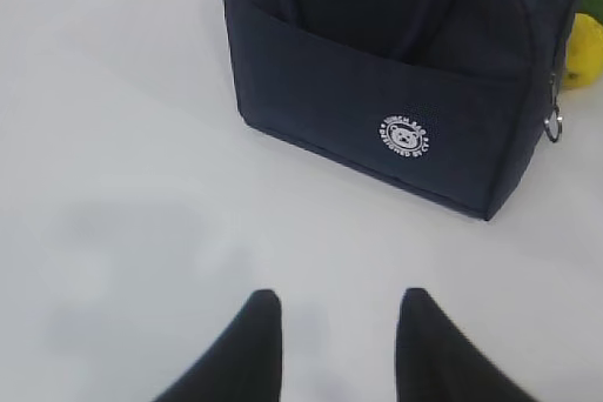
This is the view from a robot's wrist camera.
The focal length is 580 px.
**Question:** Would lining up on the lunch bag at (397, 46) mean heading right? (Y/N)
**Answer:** Y

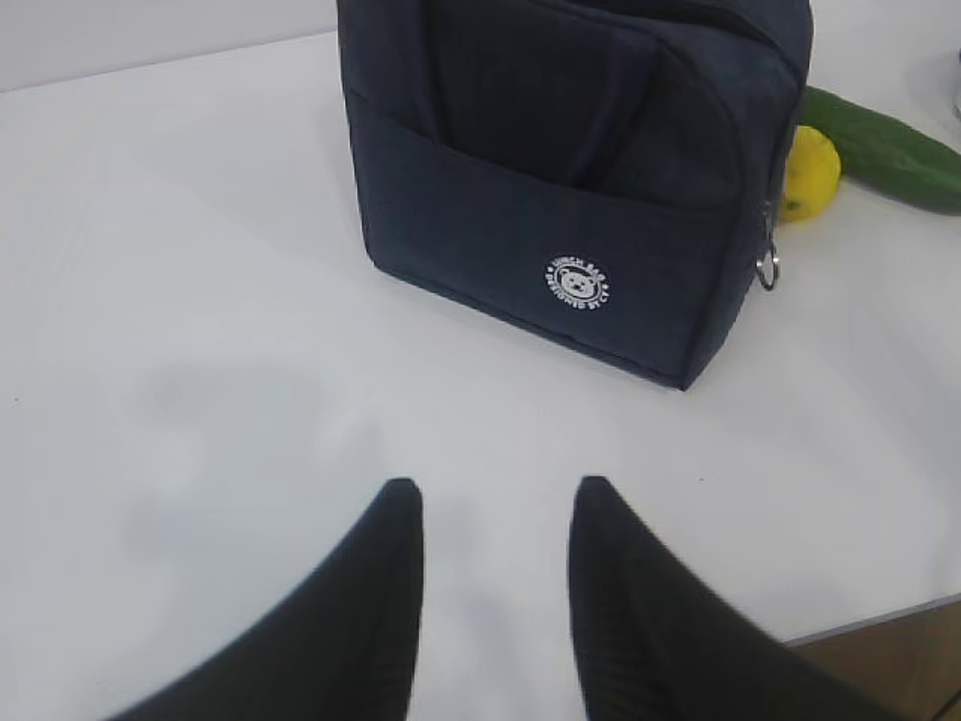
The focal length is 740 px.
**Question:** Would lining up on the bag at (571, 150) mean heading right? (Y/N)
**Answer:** Y

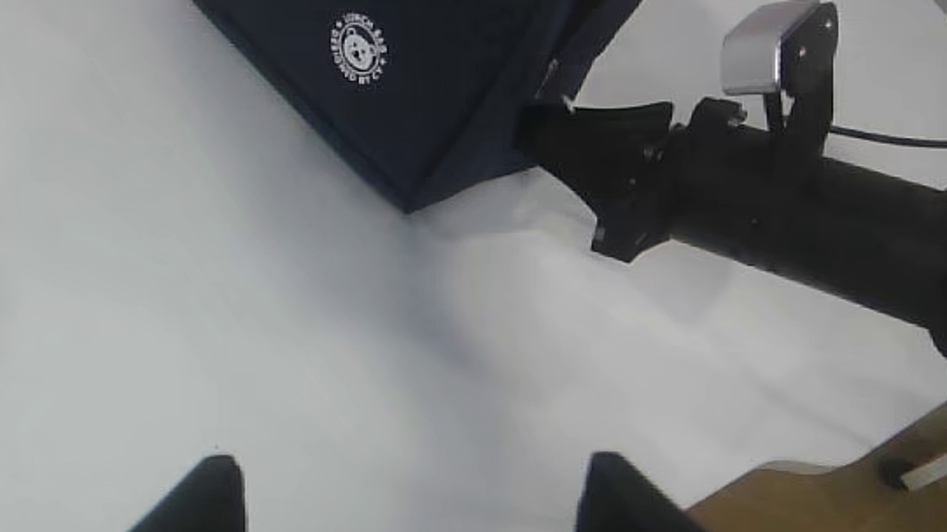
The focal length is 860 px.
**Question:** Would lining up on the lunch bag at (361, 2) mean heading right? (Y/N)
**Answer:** N

